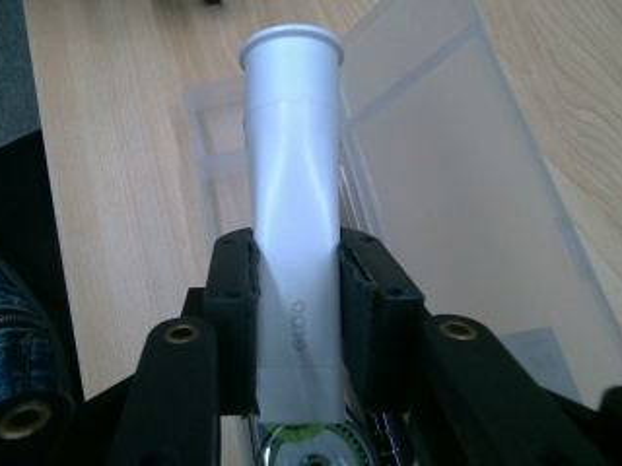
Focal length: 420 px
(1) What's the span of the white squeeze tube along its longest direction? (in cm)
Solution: Approximately 8.7 cm.
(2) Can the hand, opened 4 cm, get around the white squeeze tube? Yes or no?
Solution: Yes.
